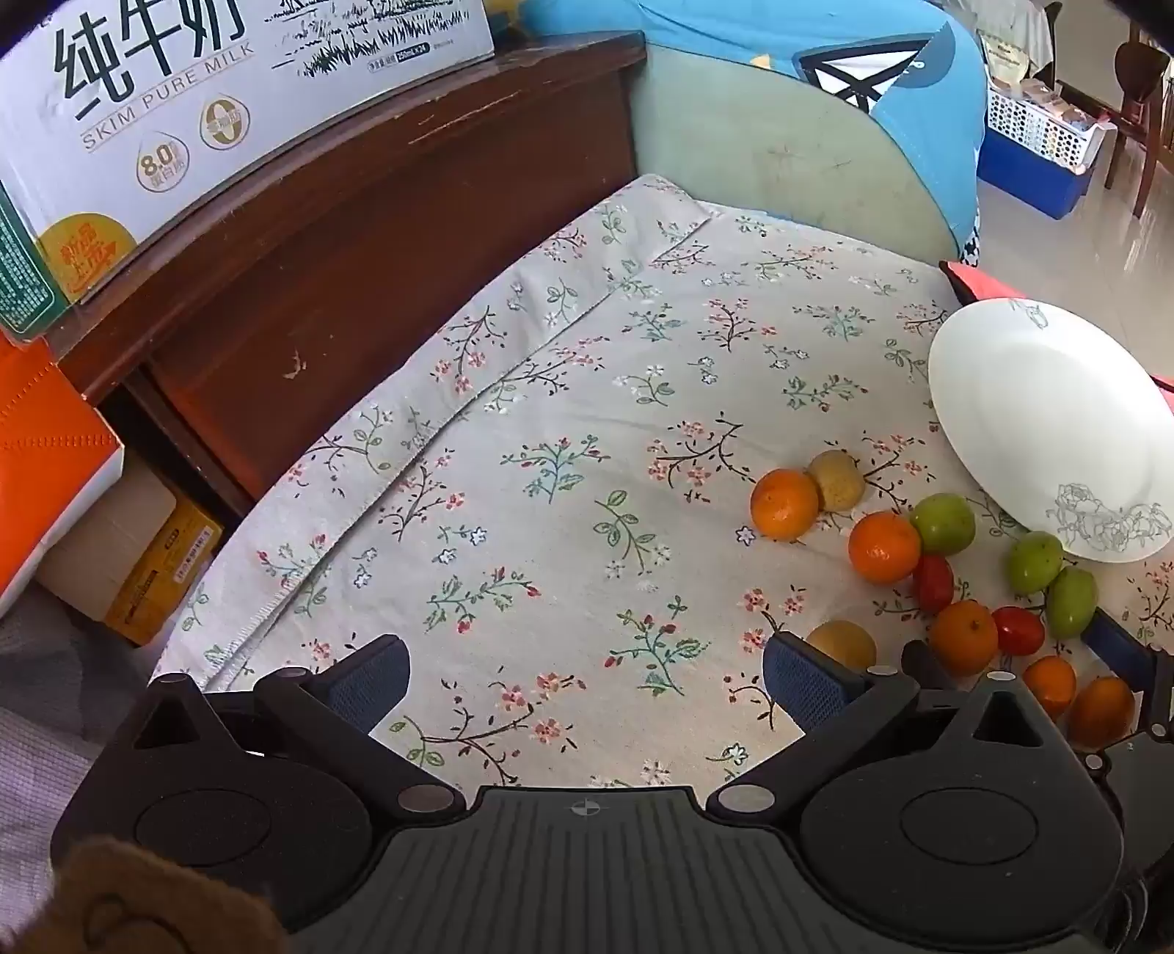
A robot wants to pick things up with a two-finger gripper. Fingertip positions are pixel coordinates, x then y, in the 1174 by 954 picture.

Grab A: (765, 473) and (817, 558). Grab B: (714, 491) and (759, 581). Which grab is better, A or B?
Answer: A

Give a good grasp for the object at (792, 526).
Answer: [[722, 523], [881, 494]]

